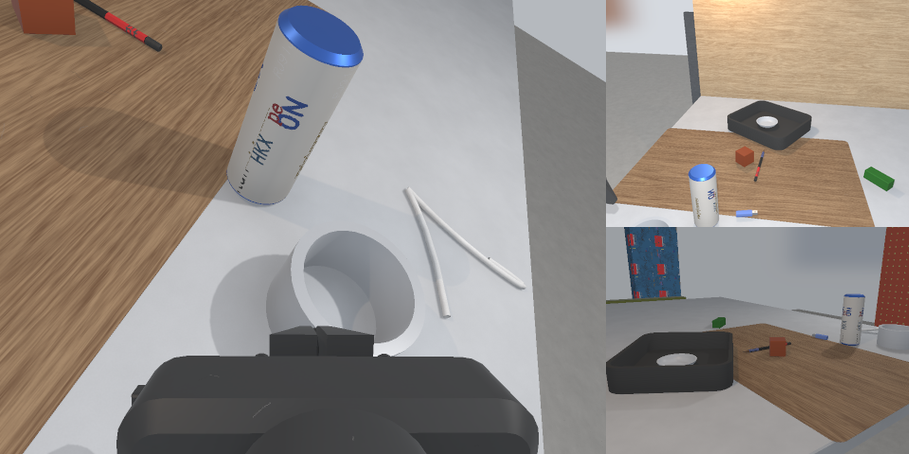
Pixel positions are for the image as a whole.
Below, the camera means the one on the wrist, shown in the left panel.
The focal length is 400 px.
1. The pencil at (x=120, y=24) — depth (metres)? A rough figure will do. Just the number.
0.36
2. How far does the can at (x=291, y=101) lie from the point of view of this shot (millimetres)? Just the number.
231
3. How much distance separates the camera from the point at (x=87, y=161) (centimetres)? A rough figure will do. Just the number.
27
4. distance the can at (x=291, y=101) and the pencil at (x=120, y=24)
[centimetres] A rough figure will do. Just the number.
24
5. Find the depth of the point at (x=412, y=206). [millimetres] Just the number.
379
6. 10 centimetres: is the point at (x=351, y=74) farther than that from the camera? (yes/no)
yes
